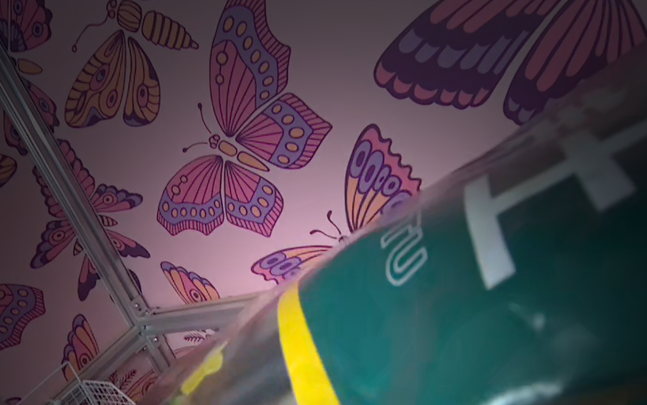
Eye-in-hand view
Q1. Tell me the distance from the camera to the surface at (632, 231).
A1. 3.3 in

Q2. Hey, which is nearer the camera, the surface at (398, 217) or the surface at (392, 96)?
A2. The surface at (398, 217)

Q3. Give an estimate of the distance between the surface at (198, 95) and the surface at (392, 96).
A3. 9.1 in

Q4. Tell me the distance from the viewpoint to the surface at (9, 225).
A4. 26.5 in

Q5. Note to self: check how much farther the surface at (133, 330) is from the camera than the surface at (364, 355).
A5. 27.3 in

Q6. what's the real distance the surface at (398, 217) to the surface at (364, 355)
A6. 1.3 in

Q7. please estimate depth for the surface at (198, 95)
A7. 23.5 in

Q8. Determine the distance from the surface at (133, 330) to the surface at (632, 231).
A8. 32.4 in

